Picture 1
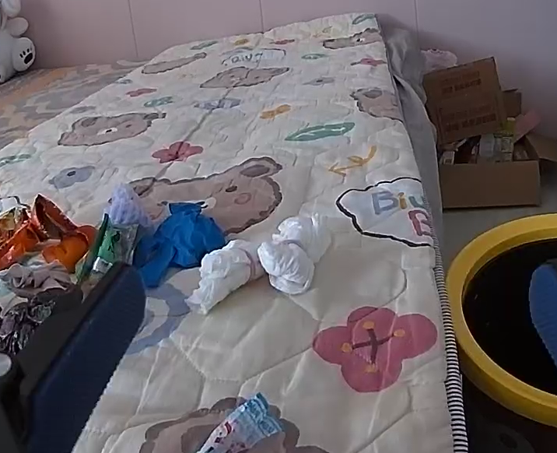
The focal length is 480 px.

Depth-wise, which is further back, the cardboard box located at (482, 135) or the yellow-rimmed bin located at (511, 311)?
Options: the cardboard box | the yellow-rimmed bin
the cardboard box
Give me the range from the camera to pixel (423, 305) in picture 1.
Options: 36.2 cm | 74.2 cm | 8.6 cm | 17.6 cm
36.2 cm
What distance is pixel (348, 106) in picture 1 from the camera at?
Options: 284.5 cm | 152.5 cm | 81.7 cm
81.7 cm
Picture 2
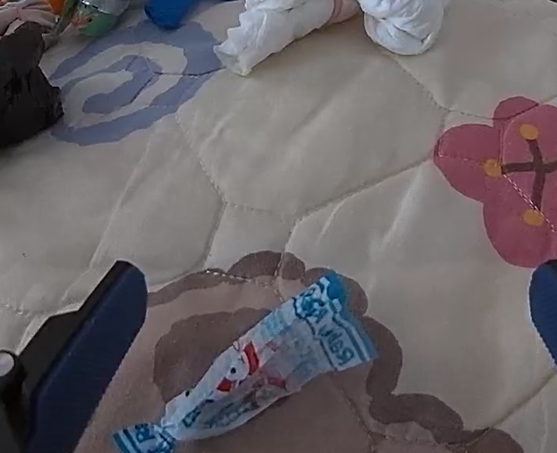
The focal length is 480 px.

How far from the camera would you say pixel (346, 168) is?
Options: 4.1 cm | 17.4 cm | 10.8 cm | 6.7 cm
17.4 cm
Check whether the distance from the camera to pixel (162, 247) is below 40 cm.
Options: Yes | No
Yes
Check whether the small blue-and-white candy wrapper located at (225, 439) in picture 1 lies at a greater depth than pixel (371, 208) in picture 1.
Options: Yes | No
No
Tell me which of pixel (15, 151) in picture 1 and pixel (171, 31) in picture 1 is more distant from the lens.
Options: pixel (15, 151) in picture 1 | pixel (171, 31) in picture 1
pixel (171, 31) in picture 1
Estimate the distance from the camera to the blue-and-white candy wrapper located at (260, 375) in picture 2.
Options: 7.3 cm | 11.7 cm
11.7 cm
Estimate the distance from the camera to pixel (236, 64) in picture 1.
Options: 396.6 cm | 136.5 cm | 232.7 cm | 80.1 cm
136.5 cm
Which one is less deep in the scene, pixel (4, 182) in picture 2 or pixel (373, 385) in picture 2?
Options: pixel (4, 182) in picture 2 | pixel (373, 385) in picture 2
pixel (373, 385) in picture 2
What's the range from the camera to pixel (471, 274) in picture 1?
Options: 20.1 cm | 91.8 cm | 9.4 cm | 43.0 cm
43.0 cm
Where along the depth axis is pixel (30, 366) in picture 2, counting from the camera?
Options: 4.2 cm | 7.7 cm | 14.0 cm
7.7 cm
